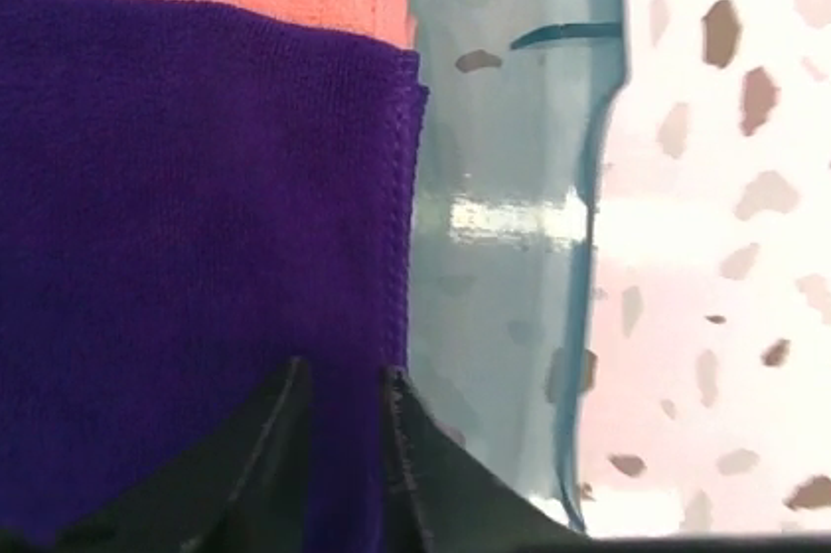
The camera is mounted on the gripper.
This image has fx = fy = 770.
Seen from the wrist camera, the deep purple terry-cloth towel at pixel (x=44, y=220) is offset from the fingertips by 6.0 cm left.
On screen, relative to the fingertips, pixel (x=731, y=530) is lower.
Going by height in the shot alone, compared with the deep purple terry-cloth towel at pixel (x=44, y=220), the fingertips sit lower.
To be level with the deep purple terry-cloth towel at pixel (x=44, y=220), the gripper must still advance 2.8 cm.
